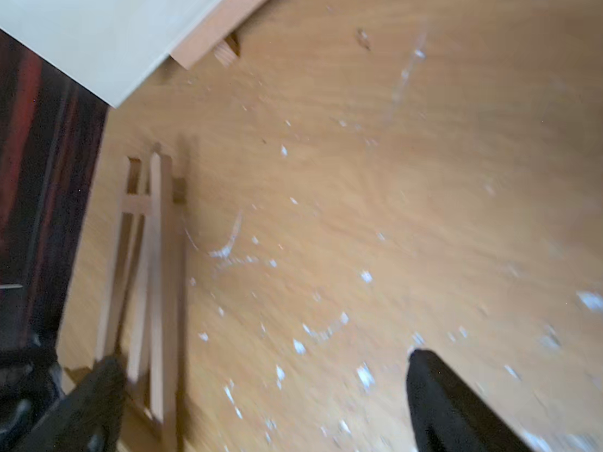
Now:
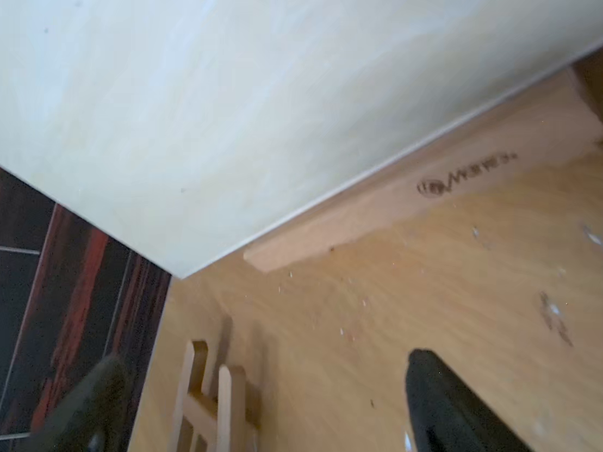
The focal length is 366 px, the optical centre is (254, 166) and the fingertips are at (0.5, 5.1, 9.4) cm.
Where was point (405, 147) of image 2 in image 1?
out of view
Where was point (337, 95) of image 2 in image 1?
out of view
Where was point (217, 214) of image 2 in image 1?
[146, 20]
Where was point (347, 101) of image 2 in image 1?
out of view
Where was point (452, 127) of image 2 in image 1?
out of view
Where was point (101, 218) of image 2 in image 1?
[38, 38]
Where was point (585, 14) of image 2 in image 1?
out of view
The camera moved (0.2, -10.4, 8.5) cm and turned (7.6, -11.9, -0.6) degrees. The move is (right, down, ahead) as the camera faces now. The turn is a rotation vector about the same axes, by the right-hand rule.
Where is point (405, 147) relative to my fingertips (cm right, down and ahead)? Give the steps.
In image 1: out of view, so can't triangulate
Depth by eye ≈ 17.0 cm
Right of the camera = (x − centre x) × depth / focal length = (405 − 254) × 17.0 / 366 = 7.0 cm
Down from the camera = (y − centre y) × depth / focal length = (147 − 166) × 17.0 / 366 = -0.9 cm
Offset = (right, down, depth) − fingertips = (7.0, -0.9, 17.0) − (0.5, 5.1, 9.4) = (6.5, -6.0, 7.6) cm
Would closing now pinch that exact spot? no
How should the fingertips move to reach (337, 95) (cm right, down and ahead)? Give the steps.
In image 1: out of view, so can't triangulate
Depth by eye ≈ 16.8 cm
Right of the camera ≈ 3.8 cm
Down from the camera ≈ -3.0 cm
Offset = (right, down, depth) − fingertips = (3.8, -3.0, 16.8) − (0.5, 5.1, 9.4) = (3.3, -8.1, 7.4) cm
Would closing now pinch that exact spot? no
